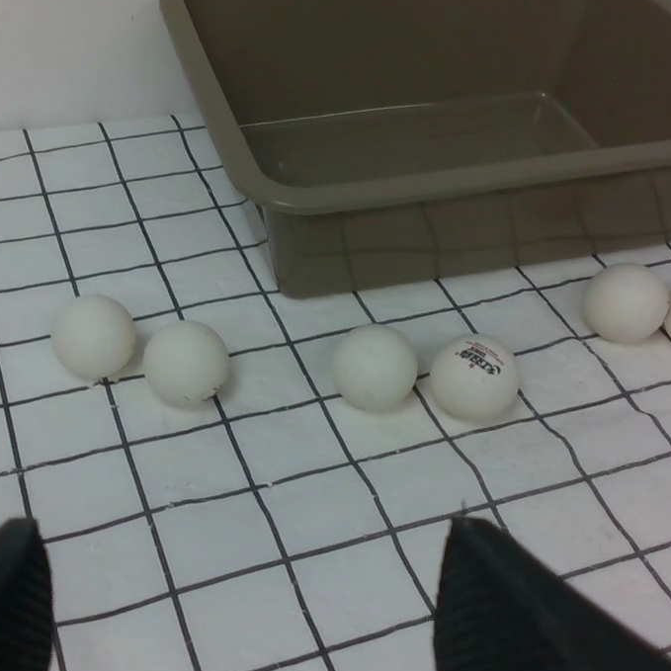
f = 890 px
From the viewpoint of this photo, the plain ball @ x=375, y=357 is 410 millimeters away.
The width across the plain ball @ x=375, y=357 works out to 39 millimeters.
